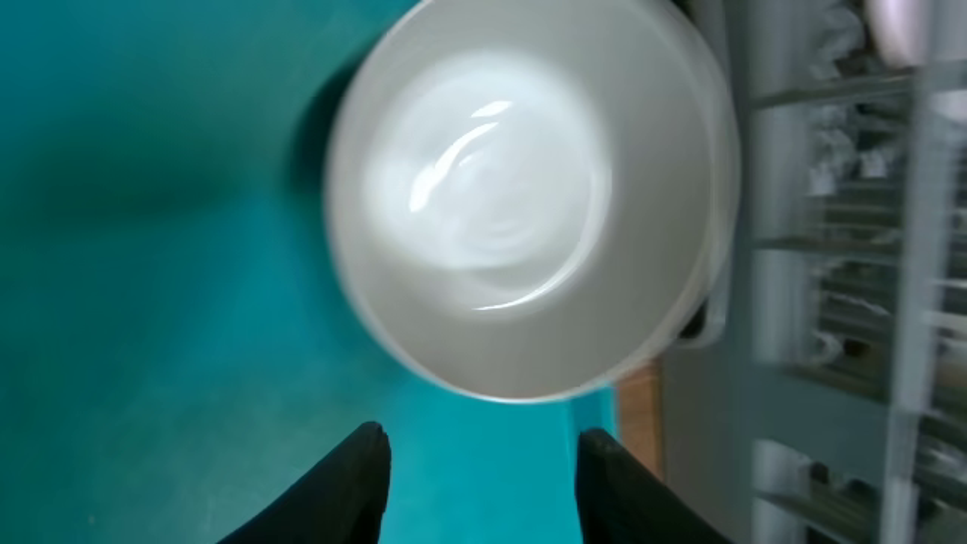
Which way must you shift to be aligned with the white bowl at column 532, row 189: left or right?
right
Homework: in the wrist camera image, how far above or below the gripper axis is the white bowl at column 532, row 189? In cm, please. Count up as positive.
2.2
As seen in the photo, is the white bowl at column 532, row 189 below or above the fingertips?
above
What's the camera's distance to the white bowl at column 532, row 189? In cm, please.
17.6
